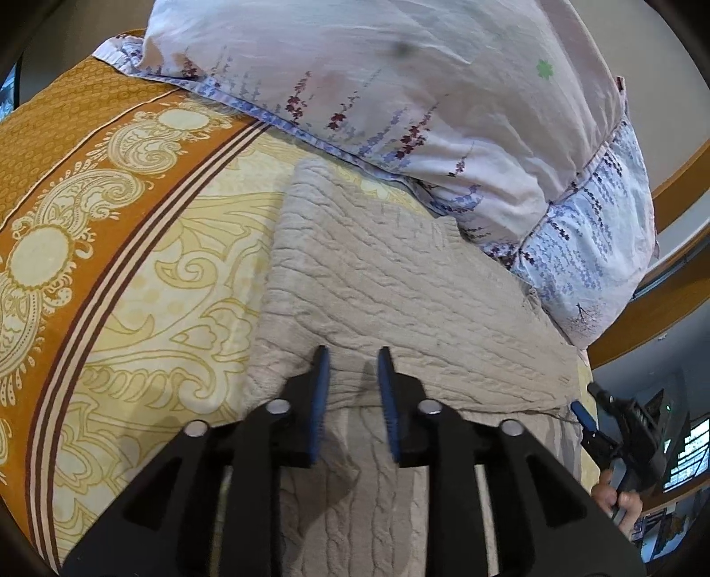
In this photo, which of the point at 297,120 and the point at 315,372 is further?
the point at 297,120

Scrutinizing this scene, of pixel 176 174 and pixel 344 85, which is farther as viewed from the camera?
pixel 344 85

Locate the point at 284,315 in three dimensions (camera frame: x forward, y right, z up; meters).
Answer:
(0.117, -0.030, -0.012)

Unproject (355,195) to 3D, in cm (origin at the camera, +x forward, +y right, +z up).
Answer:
(19.1, 0.2, 6.9)

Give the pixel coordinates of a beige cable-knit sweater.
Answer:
(390, 284)

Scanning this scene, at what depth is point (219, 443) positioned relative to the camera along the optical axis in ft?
0.21

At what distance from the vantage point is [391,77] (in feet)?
0.53

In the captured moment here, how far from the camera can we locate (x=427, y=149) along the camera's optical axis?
0.710ft

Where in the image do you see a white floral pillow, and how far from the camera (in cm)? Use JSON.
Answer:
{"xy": [422, 89], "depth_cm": 16.9}

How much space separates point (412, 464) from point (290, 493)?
0.193 ft

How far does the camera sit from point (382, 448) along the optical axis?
0.12 m

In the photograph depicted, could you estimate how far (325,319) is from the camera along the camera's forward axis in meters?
0.13

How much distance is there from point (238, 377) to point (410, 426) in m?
0.07

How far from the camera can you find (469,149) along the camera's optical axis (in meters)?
0.22

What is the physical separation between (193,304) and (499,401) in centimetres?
21.9

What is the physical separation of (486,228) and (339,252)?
0.21 meters

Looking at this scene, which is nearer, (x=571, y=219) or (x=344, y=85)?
(x=344, y=85)

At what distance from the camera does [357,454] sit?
112 millimetres

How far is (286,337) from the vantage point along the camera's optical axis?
112 millimetres
